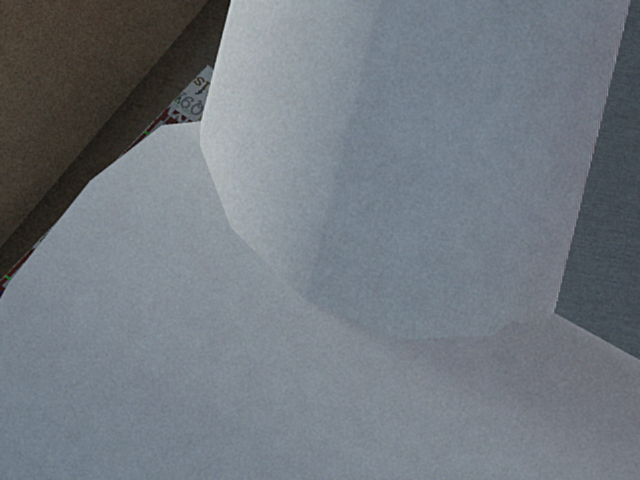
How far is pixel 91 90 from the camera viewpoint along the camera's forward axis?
549 mm

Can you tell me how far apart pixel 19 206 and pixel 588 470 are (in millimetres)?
448

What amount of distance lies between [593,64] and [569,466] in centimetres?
5.7

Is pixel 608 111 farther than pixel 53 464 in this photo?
Yes

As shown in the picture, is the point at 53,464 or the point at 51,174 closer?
the point at 53,464

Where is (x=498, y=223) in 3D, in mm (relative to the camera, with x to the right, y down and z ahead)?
(24, -2, 149)

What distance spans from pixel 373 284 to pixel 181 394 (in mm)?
28

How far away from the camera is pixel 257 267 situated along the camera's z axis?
0.147 meters

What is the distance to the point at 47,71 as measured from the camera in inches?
19.71

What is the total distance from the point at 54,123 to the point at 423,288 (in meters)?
0.416

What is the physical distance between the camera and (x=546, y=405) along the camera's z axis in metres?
0.143

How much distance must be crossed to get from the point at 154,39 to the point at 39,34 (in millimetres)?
112

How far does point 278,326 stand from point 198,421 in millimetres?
16

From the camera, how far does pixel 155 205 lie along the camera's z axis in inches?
5.94

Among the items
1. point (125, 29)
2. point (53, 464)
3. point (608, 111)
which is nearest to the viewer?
point (53, 464)

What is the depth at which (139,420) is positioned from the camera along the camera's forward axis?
14.0 cm

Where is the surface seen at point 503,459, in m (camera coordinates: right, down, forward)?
(0.023, 0.027, 0.137)

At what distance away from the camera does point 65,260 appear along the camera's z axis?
5.74 inches

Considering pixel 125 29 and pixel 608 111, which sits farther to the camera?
pixel 608 111

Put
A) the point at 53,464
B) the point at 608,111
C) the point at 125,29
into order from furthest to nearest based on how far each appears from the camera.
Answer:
the point at 608,111
the point at 125,29
the point at 53,464

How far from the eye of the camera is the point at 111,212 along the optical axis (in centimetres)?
14.9

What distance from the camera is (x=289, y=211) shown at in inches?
5.83

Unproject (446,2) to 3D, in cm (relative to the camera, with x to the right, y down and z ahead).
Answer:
(1.6, -3.1, 14.6)
